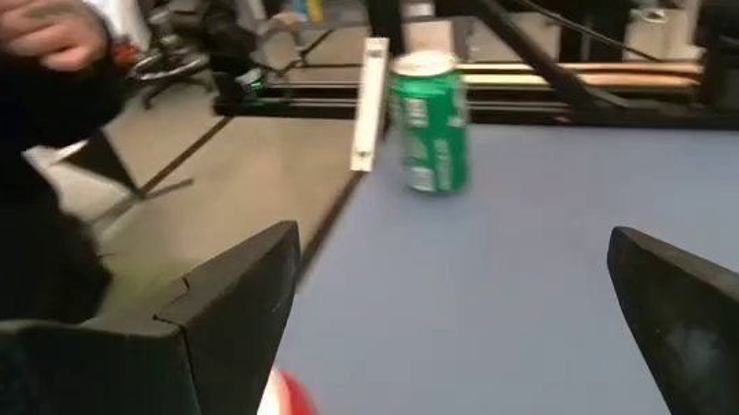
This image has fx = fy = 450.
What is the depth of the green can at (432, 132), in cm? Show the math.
True size ≈ 13.0 cm
Endpoints: (422, 50), (440, 194)
Apparent size = √((440 − 422)² + (194 − 50)²) = 145 px
Distance = focal length × true size / apparent size = 450 × 13.0 / 145 = 40.3 cm
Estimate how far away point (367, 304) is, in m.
0.330
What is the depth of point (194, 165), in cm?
208.4
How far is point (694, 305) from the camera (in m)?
0.078
